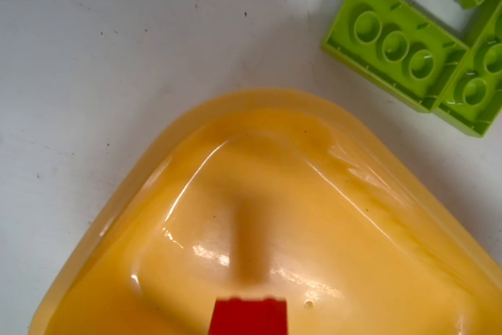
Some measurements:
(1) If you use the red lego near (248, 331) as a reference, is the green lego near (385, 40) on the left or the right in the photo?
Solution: right
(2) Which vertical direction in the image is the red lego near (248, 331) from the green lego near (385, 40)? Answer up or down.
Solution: down
